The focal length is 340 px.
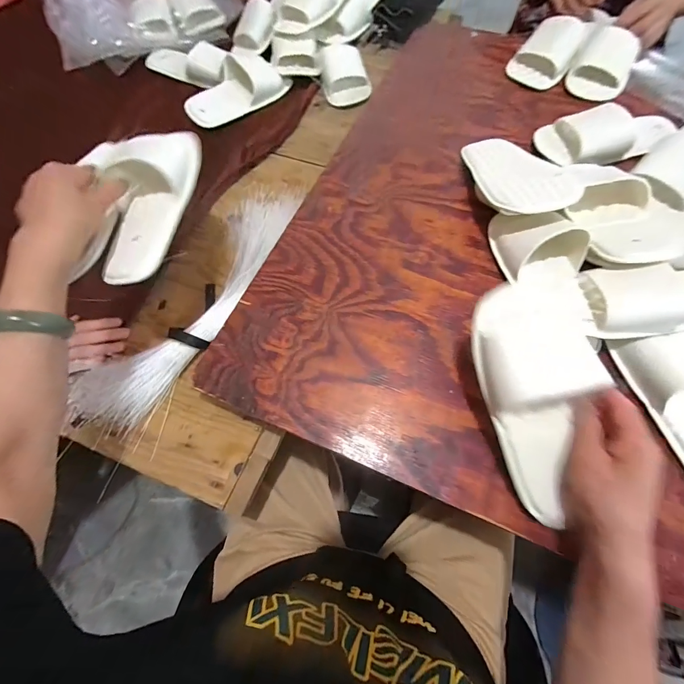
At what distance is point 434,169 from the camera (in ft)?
1.796

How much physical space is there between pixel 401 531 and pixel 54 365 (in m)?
0.508

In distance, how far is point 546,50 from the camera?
2.092ft

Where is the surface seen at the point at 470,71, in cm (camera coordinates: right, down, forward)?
(25.1, -53.0, 66.5)

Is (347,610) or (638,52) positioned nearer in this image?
(347,610)

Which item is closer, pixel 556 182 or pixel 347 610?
pixel 347 610

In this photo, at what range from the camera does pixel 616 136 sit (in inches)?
20.37

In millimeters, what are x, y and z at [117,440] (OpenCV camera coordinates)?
(-283, 124, 429)

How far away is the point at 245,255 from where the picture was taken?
53.7 cm

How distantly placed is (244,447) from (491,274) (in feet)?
1.300

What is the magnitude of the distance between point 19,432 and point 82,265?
17.8 cm

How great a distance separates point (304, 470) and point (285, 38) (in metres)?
0.912

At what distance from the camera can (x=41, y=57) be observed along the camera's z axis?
3.212 feet

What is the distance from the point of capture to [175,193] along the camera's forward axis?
0.402 metres

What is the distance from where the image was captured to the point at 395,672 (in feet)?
0.766

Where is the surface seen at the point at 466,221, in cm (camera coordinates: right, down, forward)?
(18.4, -17.9, 50.5)

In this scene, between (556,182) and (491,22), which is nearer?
(556,182)

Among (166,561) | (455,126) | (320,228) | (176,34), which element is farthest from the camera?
(166,561)

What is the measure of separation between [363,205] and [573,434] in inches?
15.92

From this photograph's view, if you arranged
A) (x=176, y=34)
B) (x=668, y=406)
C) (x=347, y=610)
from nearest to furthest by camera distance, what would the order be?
(x=347, y=610), (x=668, y=406), (x=176, y=34)

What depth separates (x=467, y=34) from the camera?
0.711 metres

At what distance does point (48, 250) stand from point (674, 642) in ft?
3.672

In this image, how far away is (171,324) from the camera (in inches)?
20.03
